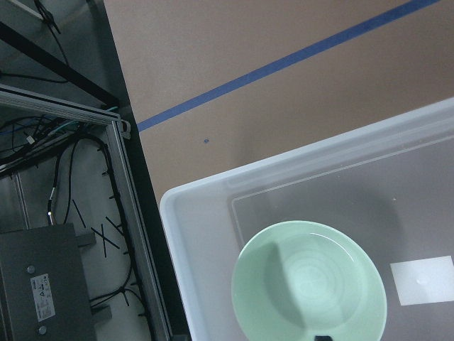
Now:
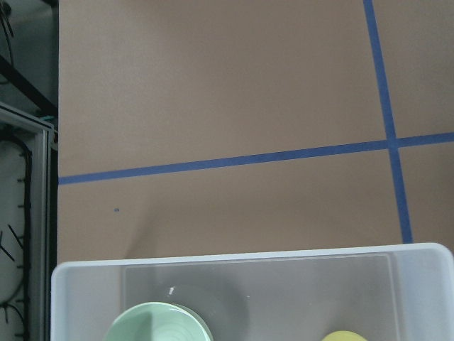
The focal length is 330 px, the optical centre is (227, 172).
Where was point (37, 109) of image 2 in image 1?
[102, 103]
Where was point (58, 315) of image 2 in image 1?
[177, 251]
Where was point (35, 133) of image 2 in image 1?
[105, 125]
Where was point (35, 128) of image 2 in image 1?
[104, 121]
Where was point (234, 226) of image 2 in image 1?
[353, 119]
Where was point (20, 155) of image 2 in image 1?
[98, 149]
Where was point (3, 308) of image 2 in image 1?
[121, 293]
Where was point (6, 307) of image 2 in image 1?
[123, 292]
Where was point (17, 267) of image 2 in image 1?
[123, 253]
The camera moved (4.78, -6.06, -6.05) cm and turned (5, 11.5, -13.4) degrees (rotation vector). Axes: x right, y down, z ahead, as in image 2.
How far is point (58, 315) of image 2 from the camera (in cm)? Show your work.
Match in image 1: (177, 251)
Lens distortion: small
Corrected for the turn = (177, 251) rotated by (-5, -11.5, 13.4) degrees = (82, 264)
Parallax in y = 264 - 315 = -51 px
Pixels from centre = 264 - 172 = 92 px
Depth = (focal length * move down - pixels from centre * move ahead) / parallax = (330 * (-6.06) - 92 * (-6.05)) / (-51) = (-1999.8 - (-556.6)) / (-51) = -1443.2 / (-51) = 28.3 cm
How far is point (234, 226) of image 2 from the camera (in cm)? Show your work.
Match in image 1: (353, 119)
Lens distortion: small
Corrected for the turn = (353, 119) rotated by (-5, -11.5, 13.4) degrees = (286, 171)
Parallax in y = 171 - 226 = -55 px
Pixels from centre = 171 - 172 = -1 px
Depth = (focal length * move down - pixels from centre * move ahead) / parallax = (330 * (-6.06) - (-1) * (-6.05)) / (-55) = (-1999.8 - 6.05) / (-55) = -2005.85 / (-55) = 36.5 cm
